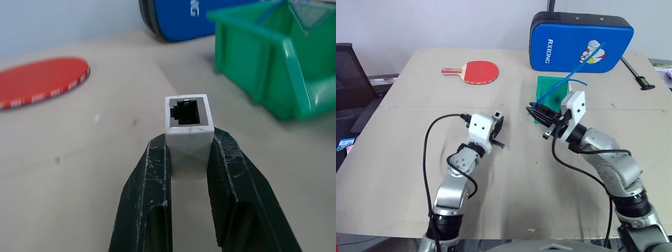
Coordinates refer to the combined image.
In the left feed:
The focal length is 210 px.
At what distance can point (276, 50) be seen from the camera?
168 millimetres

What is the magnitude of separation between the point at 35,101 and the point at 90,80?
8.5cm

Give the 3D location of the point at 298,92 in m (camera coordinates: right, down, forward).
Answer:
(0.101, -0.027, 0.160)

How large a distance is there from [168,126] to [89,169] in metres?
0.13

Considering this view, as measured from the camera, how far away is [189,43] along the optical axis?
0.40m

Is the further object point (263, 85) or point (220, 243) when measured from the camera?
point (263, 85)

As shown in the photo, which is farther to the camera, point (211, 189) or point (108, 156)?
point (108, 156)

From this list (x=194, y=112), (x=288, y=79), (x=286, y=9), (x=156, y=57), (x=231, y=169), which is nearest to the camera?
(x=231, y=169)

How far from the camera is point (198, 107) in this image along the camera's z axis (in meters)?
0.09

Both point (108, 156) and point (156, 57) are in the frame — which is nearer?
point (108, 156)

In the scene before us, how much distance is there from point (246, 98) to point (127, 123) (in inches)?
5.39

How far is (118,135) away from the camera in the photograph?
0.21 m

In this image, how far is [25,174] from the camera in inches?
7.16

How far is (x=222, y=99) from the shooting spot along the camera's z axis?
24.2cm

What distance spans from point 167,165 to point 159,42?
1.360 feet

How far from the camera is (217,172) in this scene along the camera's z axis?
0.228 ft

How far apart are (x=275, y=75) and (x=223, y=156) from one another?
0.476ft

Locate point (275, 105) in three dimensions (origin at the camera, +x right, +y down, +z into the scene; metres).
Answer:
(0.103, -0.020, 0.199)

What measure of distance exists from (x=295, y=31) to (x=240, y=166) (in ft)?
0.90

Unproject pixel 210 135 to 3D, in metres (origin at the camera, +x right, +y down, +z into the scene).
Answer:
(0.016, 0.003, 0.076)

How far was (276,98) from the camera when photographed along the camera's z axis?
191 millimetres

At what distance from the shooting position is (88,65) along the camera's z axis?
1.255 feet

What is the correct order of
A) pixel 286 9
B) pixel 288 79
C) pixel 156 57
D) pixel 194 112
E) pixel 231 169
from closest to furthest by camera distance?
pixel 231 169, pixel 194 112, pixel 288 79, pixel 286 9, pixel 156 57
